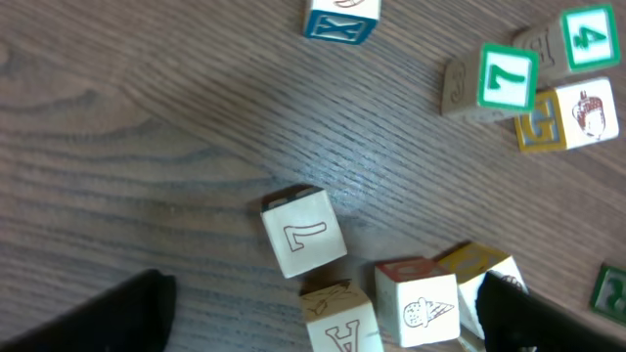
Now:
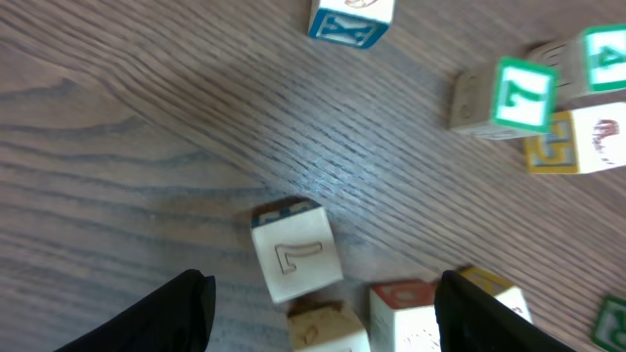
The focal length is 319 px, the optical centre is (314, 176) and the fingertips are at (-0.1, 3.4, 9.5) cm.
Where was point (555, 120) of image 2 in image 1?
[539, 100]
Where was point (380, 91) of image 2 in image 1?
[374, 82]
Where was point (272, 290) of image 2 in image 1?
[283, 268]
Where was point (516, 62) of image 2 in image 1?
[496, 47]
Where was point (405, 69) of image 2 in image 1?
[396, 61]
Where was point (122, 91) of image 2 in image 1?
[139, 97]
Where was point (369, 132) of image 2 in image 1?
[366, 121]
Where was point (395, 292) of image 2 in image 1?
[398, 268]
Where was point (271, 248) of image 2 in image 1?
[280, 229]
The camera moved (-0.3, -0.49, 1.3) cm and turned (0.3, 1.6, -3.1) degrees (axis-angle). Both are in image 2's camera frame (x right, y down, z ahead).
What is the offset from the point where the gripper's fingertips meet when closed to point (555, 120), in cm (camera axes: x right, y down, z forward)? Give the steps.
Match in image 1: (539, 100)
Lens distortion: small
Without the rotation = (539, 100) rotated by (-0.3, -1.6, 3.1) degrees = (529, 115)
Shift in x = 529 - 555 = -26 px
Pixels from centre = 529 - 314 = 215 px
Depth = (focal length * move right - pixels from centre * move ahead) / shift = (319 * (-0.3) - 215 * 1.3) / (-26) = (-95.7 - 279.5) / (-26) = -375.2 / (-26) = 14.4 cm
Right of the camera ~ 11.0 cm
Down from the camera ~ -2.6 cm
Offset = (right, down, depth) - fingertips = (11.0, -2.6, 14.4) - (-0.1, 3.4, 9.5) = (11.1, -6.0, 4.9) cm
If I closed now, would that point be between the fingertips? no
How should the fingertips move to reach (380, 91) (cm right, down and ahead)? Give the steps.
Match in image 1: (374, 82)
Lens distortion: small
Without the rotation = (374, 82) rotated by (-0.3, -1.6, 3.1) degrees = (370, 87)
Shift in x = 370 - 380 = -10 px
Pixels from centre = 370 - 314 = 56 px
Depth = (focal length * move right - pixels from centre * move ahead) / shift = (319 * (-0.3) - 56 * 1.3) / (-10) = (-95.7 - 72.8) / (-10) = -168.5 / (-10) = 16.9 cm
Right of the camera = (x - centre x) * depth / focal length = (380 - 314) * 16.9 / 319 = 3.5 cm
Down from the camera = (y - centre y) * depth / focal length = (91 - 176) * 16.9 / 319 = -4.5 cm
Offset = (right, down, depth) - fingertips = (3.5, -4.5, 16.9) - (-0.1, 3.4, 9.5) = (3.6, -7.9, 7.4) cm
If I closed now, would that point be between the fingertips? no
